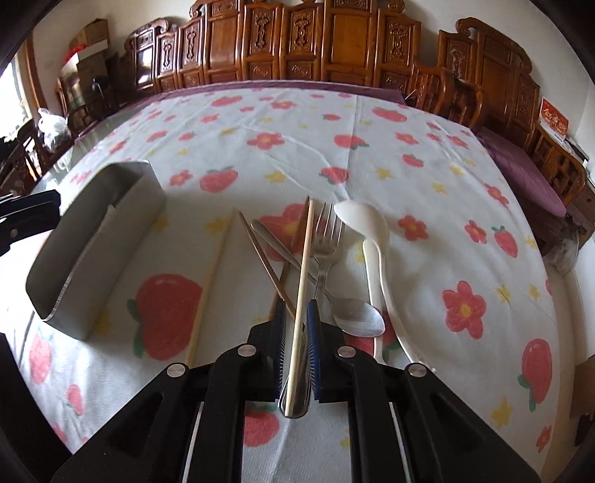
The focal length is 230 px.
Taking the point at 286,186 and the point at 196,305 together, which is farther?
the point at 286,186

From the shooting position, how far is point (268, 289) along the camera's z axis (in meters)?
0.180

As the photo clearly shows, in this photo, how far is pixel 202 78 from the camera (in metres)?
1.028

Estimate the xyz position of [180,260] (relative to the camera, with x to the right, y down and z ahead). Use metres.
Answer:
(-0.109, 0.009, 0.197)

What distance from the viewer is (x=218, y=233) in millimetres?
214

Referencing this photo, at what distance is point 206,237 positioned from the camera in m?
0.212

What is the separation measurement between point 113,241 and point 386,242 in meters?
0.252

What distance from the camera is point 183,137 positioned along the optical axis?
348 millimetres

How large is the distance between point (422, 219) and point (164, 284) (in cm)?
26.8

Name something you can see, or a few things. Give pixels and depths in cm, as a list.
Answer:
- steel tray [108, 227]: 16.0 cm
- white spoon [363, 219]: 18.3 cm
- metal fork [327, 242]: 20.4 cm
- metal spoon [357, 316]: 15.9 cm
- single chopstick [206, 282]: 18.4 cm
- light chopstick [303, 275]: 17.7 cm

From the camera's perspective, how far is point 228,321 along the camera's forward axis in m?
0.164

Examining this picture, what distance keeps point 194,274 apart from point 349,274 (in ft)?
0.440

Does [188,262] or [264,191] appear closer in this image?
[188,262]

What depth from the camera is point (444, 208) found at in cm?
23.4

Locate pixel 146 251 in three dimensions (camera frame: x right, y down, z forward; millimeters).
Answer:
(-157, 1, 203)

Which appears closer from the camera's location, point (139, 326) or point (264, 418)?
point (264, 418)

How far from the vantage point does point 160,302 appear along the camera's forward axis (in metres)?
0.171

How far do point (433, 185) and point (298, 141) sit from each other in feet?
0.665
